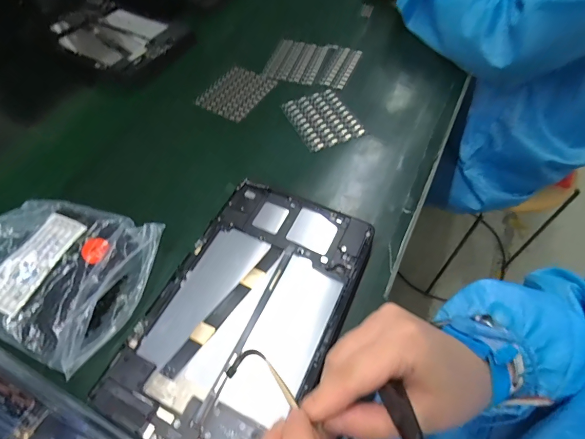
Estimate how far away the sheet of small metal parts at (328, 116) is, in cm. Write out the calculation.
Edges: (281, 106), (365, 132)
Physical size ≈ 11.7 cm
Apparent size = sqrt((365 - 281)^2 + (132 - 106)^2) = 88 px
Focal length ≈ 350 px
Depth = focal length * physical size / apparent size = 350 * 11.7 / 88 = 46.5 cm
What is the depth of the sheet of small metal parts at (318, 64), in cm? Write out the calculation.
Edges: (269, 58), (354, 69)
Physical size ≈ 13.0 cm
Apparent size = sqrt((354 - 269)^2 + (69 - 58)^2) = 86 px
Depth = focal length * physical size / apparent size = 350 * 13.0 / 86 = 52.9 cm
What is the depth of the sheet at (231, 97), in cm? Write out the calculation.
Edges: (195, 103), (277, 81)
Physical size ≈ 12.1 cm
Apparent size = sqrt((277 - 195)^2 + (103 - 81)^2) = 85 px
Depth = focal length * physical size / apparent size = 350 * 12.1 / 85 = 49.8 cm
